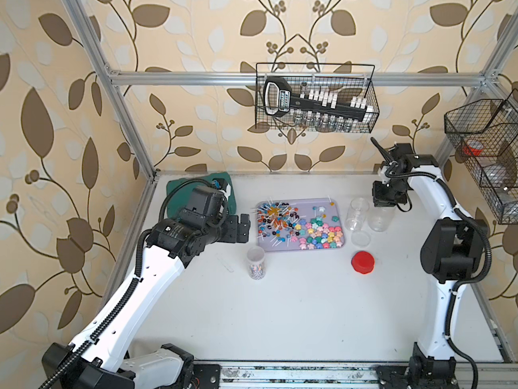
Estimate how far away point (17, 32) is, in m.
0.626
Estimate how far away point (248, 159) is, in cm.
121.5
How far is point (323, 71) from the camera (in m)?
0.930
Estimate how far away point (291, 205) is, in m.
1.109
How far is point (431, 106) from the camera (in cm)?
102.2
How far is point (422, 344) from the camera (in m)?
0.667
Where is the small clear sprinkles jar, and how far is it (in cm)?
(256, 256), 88.1 cm
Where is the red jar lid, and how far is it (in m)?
(362, 261), 0.960 m
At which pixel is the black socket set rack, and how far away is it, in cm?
(313, 110), 87.6 cm
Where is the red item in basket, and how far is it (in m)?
(473, 148), 0.822 m
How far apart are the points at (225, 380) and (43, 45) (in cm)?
93.7
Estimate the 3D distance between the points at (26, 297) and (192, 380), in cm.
43.1
